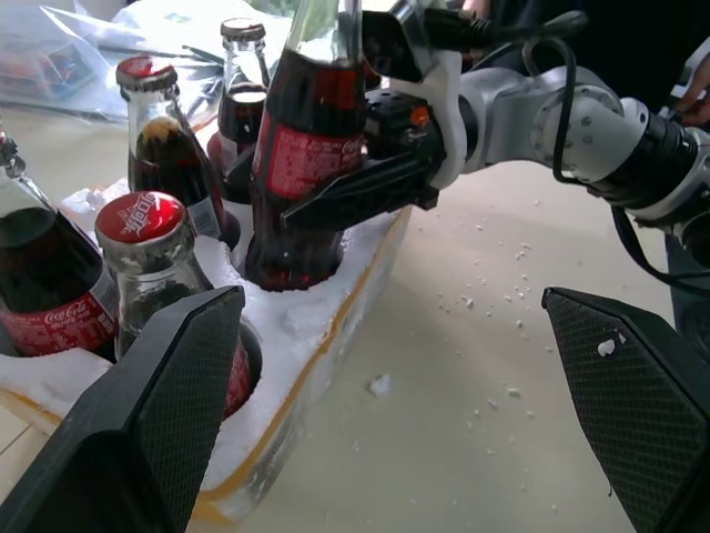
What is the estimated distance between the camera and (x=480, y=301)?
1.192 feet

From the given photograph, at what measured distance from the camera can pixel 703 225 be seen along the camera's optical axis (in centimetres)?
27.5

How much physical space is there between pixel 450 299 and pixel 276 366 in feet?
0.661

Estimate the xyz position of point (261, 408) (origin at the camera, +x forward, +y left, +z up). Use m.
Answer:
(0.184, 0.039, -0.058)

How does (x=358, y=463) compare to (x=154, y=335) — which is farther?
(x=358, y=463)

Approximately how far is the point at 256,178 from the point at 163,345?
154 mm

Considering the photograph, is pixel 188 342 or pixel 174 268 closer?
pixel 188 342

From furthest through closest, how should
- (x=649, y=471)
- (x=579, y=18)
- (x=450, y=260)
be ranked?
(x=450, y=260), (x=579, y=18), (x=649, y=471)

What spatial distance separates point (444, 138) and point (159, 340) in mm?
193

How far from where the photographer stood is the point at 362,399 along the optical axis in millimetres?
291

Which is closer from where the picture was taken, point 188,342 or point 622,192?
point 188,342

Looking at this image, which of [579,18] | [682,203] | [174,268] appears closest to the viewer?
[174,268]

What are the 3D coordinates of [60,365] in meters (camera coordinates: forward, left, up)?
(0.187, 0.126, -0.041)

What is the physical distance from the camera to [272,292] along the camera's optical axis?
22.8 cm

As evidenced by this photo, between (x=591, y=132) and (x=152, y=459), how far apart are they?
274mm

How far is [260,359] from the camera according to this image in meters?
0.202

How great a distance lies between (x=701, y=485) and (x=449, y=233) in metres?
0.372

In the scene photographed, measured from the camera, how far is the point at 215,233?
0.267m

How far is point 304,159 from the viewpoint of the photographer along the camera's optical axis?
192mm

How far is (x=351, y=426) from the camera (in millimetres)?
277

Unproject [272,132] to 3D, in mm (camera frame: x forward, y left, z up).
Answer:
(192, 36, 61)

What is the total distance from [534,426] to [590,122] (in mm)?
194

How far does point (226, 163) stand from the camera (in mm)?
306
